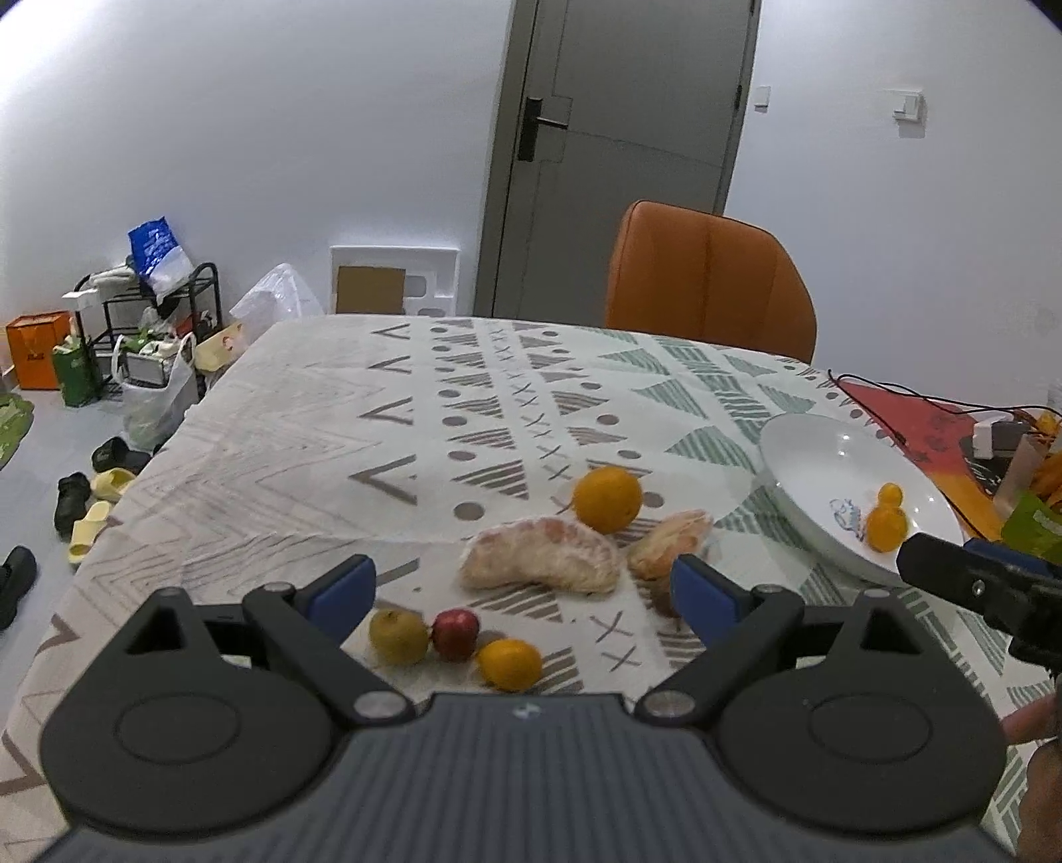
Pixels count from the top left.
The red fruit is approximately 2.1 cm in width.
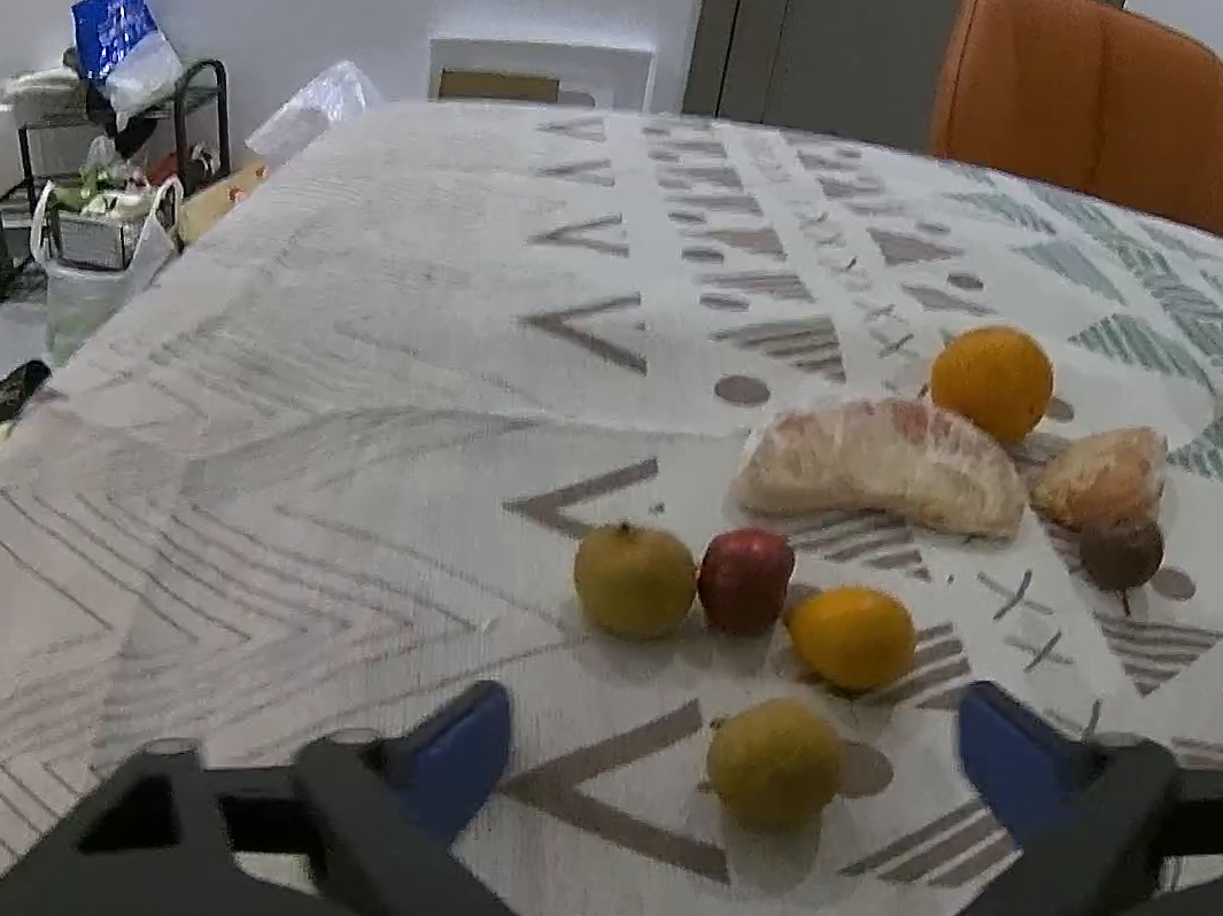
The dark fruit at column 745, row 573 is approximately 2.1 cm in width.
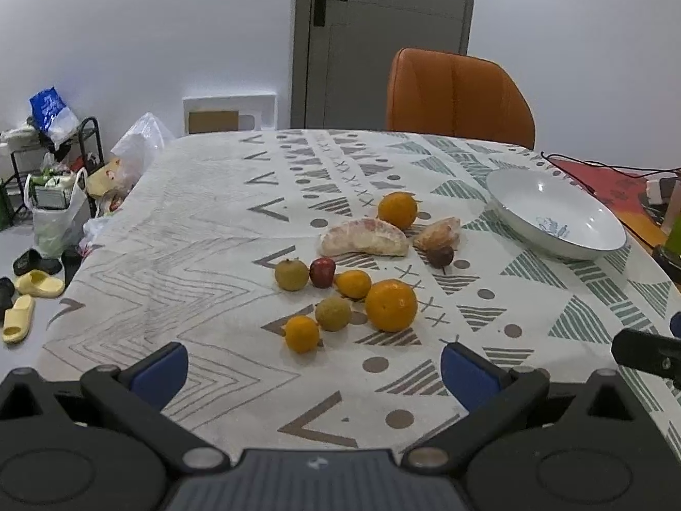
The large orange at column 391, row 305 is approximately 4.0 cm in width.
